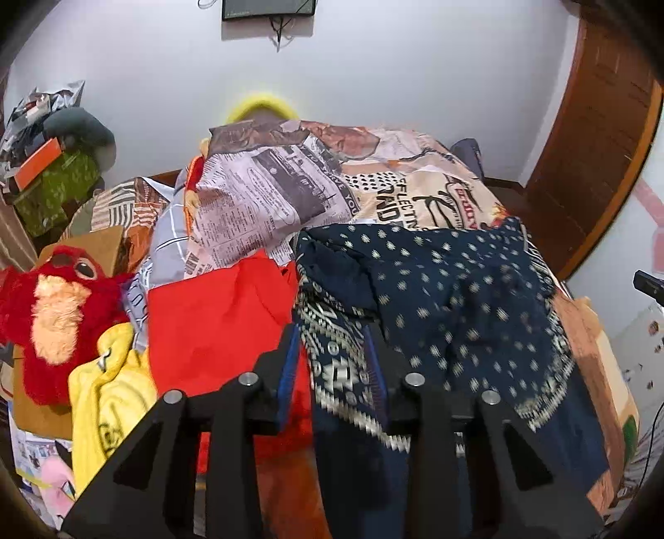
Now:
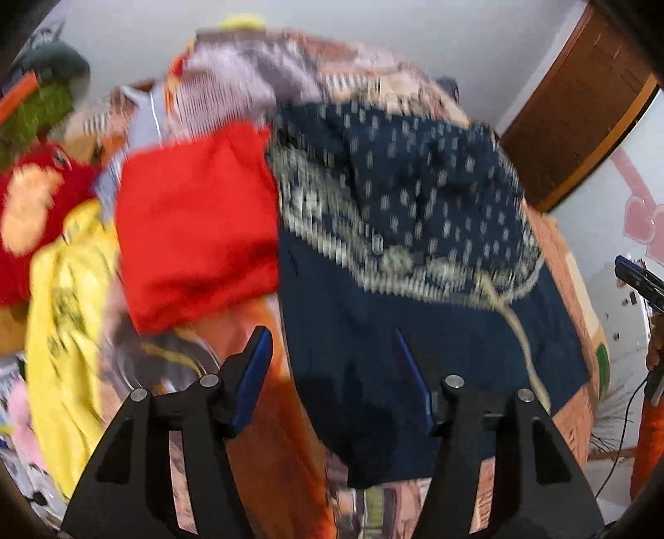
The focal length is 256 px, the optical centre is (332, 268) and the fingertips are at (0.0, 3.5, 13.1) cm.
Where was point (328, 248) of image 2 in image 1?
[359, 423]
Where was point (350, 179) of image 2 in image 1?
[380, 334]
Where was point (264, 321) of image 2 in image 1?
[301, 472]
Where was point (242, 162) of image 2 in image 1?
[270, 313]
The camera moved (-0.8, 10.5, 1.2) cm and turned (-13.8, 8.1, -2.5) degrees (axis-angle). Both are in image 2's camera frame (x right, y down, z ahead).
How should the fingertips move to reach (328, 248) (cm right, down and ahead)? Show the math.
Same point in image 1: (359, 423)
Lens distortion: too large to triangulate
Depth ≈ 21.8 cm
Right of the camera = (x - centre x) × depth / focal length = (328 - 332) × 21.8 / 256 = -0.3 cm
Down from the camera = (y - centre y) × depth / focal length = (248 - 268) × 21.8 / 256 = -1.7 cm
From the fingertips = (right, down, depth) - fingertips = (-0.3, -1.7, 21.8) - (0.0, 3.5, 13.1) = (-0.3, -5.2, 8.7) cm
If I closed now, would that point be between the fingertips? no
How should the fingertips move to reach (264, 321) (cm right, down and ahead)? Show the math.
Same point in image 1: (301, 472)
Lens distortion: too large to triangulate
Depth ≈ 22.8 cm
Right of the camera ≈ -6.3 cm
Down from the camera ≈ 4.9 cm
From the fingertips = (right, down, depth) - fingertips = (-6.3, 4.9, 22.8) - (0.0, 3.5, 13.1) = (-6.3, 1.4, 9.7) cm
If I closed now, would that point be between the fingertips? no
